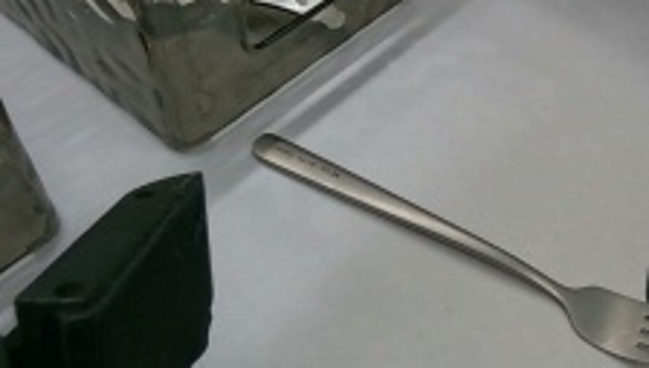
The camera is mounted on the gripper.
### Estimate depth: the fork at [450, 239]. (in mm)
226

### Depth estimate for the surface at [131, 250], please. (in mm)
78

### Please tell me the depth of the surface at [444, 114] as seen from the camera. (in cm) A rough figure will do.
27

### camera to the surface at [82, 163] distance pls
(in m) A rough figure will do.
0.25

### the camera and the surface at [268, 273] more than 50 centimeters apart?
no

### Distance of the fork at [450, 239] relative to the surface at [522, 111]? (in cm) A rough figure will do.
8

